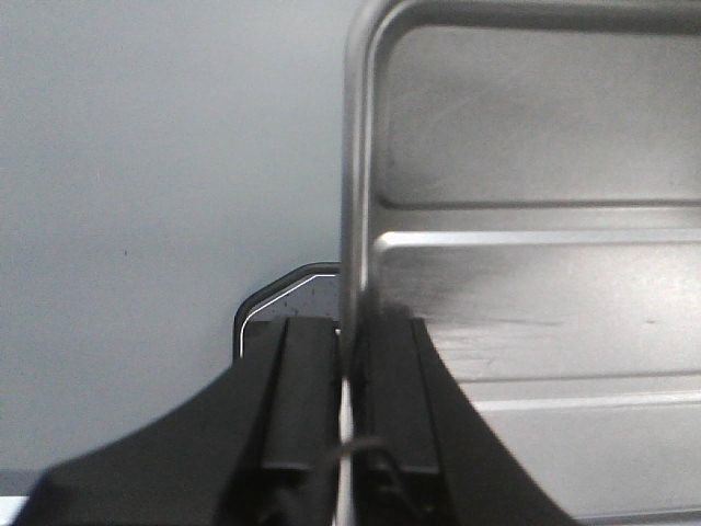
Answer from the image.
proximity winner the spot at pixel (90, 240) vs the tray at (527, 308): The tray at (527, 308)
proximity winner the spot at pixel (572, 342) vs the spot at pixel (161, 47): The spot at pixel (572, 342)
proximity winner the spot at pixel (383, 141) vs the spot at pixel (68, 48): The spot at pixel (383, 141)
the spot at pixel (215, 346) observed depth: 100.7 centimeters
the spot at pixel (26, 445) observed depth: 100.6 centimeters
